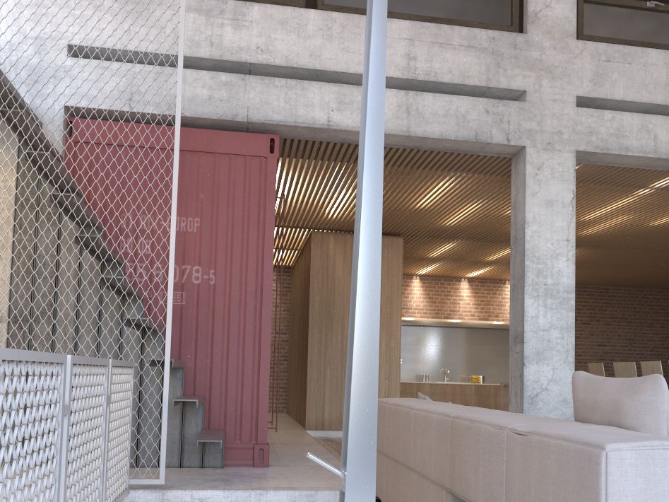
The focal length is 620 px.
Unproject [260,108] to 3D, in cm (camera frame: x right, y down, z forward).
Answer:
(-68, -130, 596)

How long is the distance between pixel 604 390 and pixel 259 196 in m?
4.17

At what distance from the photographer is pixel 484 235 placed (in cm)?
1009

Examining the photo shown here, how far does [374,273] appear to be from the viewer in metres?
1.87

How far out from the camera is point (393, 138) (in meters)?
6.22

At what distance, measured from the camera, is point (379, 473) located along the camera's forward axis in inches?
166

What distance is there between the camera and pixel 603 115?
6492 mm

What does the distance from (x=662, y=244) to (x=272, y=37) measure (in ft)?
24.9

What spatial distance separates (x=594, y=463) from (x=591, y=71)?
18.8 ft

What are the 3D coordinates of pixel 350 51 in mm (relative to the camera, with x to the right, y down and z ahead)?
(147, -1868, 6200)

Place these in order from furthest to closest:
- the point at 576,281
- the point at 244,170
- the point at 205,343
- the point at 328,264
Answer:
the point at 576,281 > the point at 328,264 > the point at 244,170 > the point at 205,343

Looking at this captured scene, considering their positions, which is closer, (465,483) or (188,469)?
(465,483)

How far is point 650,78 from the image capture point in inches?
262

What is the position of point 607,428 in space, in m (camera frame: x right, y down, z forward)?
(0.94, 0.61, 2.08)

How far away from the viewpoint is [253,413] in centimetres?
553

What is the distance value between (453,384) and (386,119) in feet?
26.0

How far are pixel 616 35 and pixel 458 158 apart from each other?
6.71ft

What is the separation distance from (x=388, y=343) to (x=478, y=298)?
521cm

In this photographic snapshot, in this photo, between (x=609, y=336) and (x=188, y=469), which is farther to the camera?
(x=609, y=336)

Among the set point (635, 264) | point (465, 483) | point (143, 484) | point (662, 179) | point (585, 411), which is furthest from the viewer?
point (635, 264)

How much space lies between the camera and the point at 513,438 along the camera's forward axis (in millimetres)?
2190

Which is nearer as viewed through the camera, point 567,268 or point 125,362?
point 125,362

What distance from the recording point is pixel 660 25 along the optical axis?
6916mm
